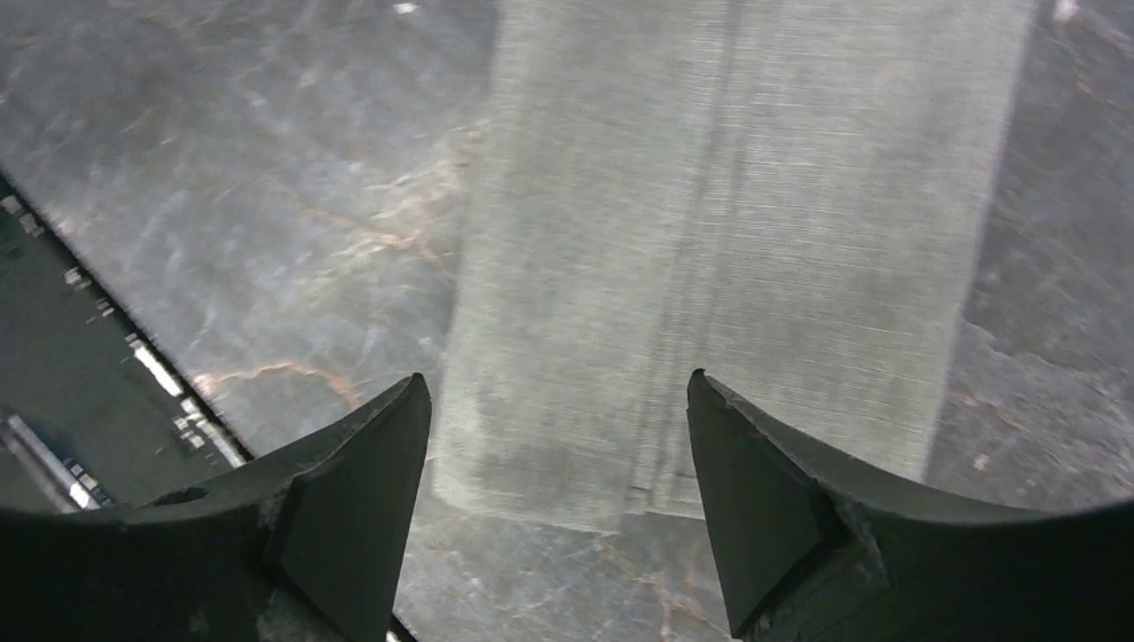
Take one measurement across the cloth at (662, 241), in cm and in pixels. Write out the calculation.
True span ~ 18.1 cm
Opposite edges: (471, 211), (965, 290)
Apparent span = sqrt((965 - 471)**2 + (290 - 211)**2) = 500 px
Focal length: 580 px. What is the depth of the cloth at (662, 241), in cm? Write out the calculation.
Distance = focal length * true span / apparent span = 580 * 18.1 / 500 = 21.0 cm
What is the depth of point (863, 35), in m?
0.195
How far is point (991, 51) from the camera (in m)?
0.193
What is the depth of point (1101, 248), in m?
0.201
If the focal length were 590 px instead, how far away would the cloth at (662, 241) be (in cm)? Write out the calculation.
Distance = focal length * true span / apparent span = 590 * 18.1 / 500 = 21.4 cm
